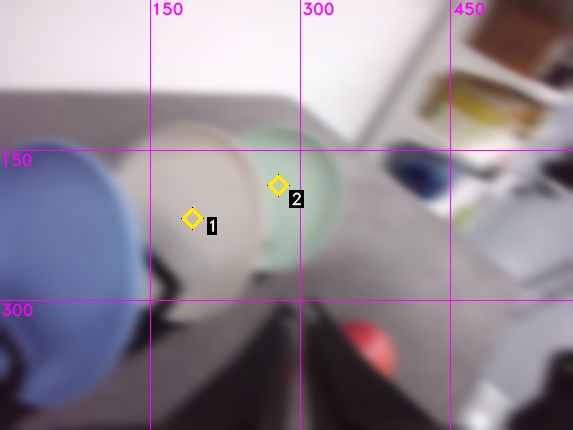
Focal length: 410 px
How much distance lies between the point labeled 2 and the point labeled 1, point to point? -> That's roughly 15.9 centimetres.
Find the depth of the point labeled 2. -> Roughly 57.4 centimetres from the viewpoint.
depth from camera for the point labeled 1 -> Around 45.0 centimetres.
